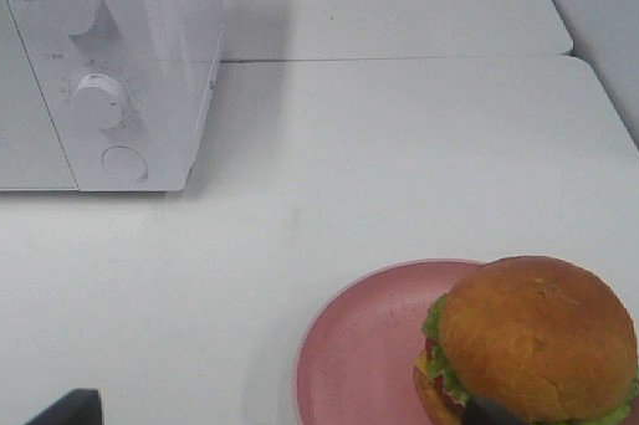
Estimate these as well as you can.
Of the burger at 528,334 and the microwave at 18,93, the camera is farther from the microwave.
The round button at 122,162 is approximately 3cm in width.
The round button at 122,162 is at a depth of 50cm.
